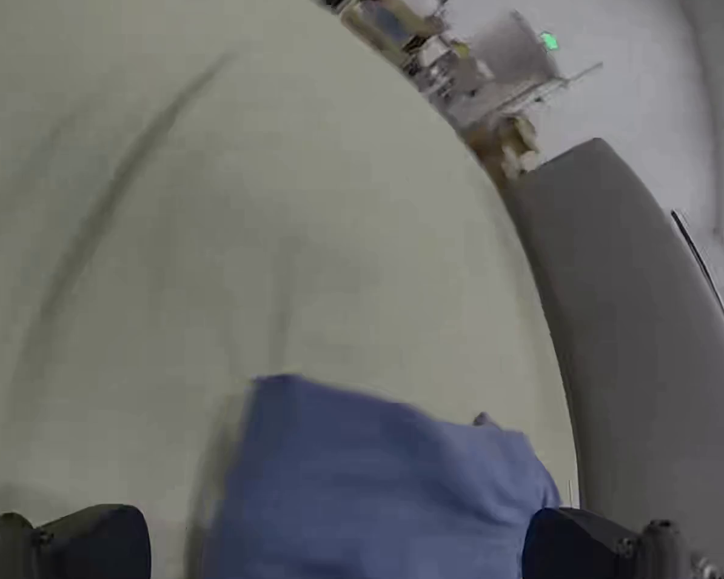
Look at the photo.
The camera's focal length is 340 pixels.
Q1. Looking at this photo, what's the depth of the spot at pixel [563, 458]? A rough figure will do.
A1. 0.60 m.

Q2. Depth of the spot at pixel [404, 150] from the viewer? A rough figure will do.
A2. 0.51 m.

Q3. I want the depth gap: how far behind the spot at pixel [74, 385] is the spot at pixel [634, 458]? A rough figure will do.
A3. 0.49 m.

